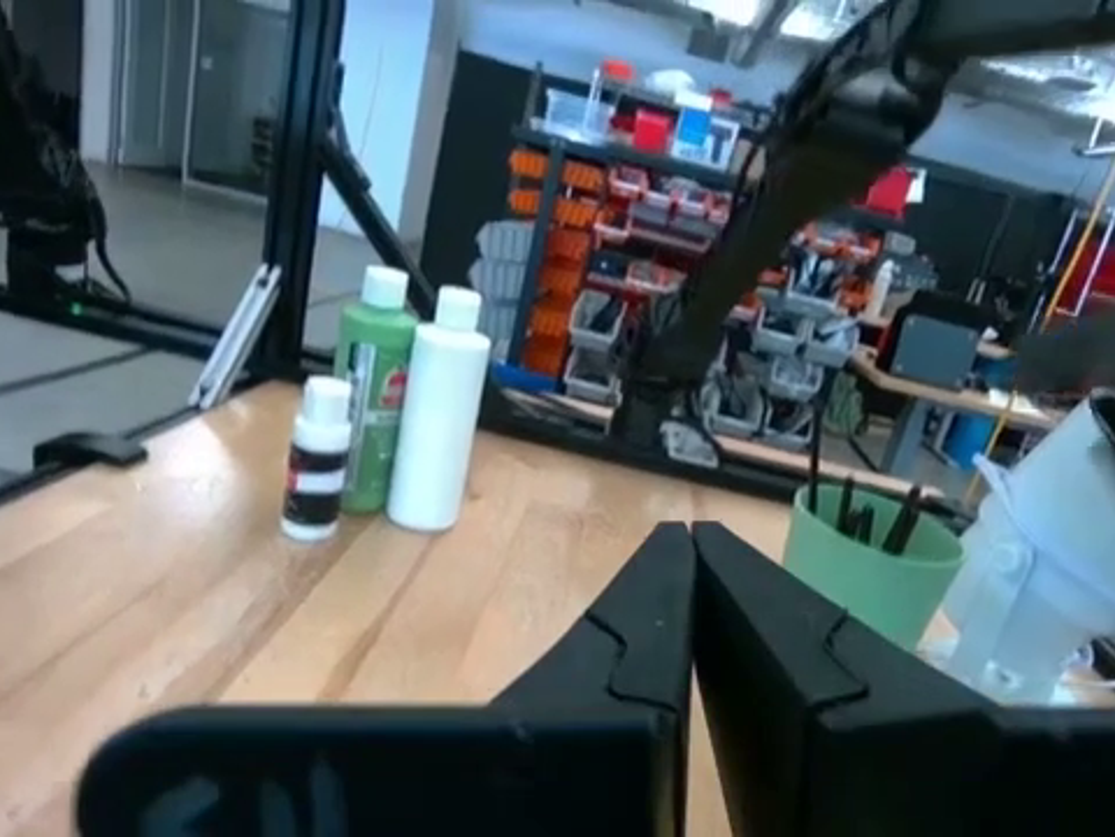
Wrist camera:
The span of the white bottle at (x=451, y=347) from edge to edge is 4.8 centimeters.
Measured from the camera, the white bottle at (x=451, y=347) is 47.8 centimeters away.
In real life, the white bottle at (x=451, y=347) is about 16.4 centimeters long.
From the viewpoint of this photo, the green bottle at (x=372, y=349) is 47.0 centimeters away.
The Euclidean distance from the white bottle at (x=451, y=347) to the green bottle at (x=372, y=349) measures 4.8 centimeters.
